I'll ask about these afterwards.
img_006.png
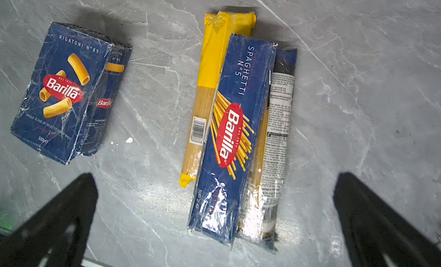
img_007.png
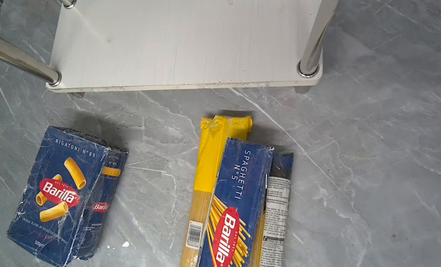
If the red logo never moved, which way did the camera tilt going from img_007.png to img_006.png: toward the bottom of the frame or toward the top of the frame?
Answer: toward the bottom of the frame
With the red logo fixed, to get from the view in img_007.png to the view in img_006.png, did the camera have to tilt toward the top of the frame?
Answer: no
